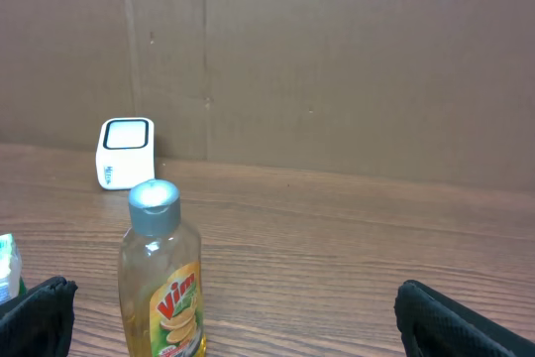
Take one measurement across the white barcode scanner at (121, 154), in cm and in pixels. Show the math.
Real size ≈ 8.8 cm
Opposite edges: (96, 154), (153, 154)
Size in pixels = 153 - 96 = 57 px
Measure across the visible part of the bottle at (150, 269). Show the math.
Real size ≈ 5.3 cm
Opposite edges: (118, 271), (199, 267)
Size in pixels = sqrt((199 - 118)^2 + (271 - 267)^2) = 81 px
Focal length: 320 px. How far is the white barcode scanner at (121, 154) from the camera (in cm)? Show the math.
Depth = focal length * real size / size in pixels = 320 * 8.8 / 57 = 49.4 cm
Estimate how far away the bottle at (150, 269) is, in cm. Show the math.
Depth = focal length * real size / size in pixels = 320 * 5.3 / 81 = 20.9 cm
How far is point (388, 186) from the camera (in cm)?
57.2
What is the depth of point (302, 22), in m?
0.522
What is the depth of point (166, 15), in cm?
55.3
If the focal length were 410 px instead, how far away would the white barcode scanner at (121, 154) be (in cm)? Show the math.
Depth = focal length * real size / size in pixels = 410 * 8.8 / 57 = 63.3 cm
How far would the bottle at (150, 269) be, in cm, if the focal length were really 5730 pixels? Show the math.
Depth = focal length * real size / size in pixels = 5730 * 5.3 / 81 = 374.9 cm
